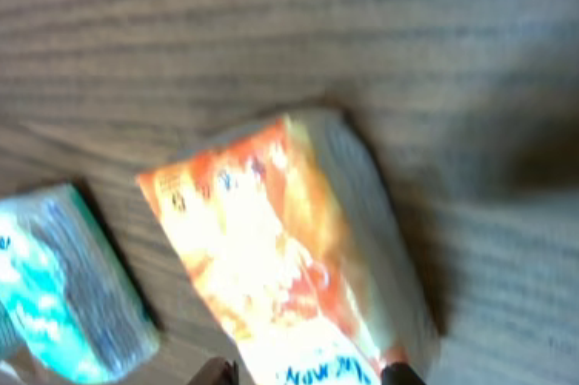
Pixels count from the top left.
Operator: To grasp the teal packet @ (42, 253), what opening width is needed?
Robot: Maybe 44 mm.
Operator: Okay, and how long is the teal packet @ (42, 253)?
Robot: around 76 mm
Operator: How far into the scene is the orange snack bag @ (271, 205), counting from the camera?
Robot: Roughly 107 mm from the viewpoint.
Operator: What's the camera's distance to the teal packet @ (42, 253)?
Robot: Looks like 169 mm.
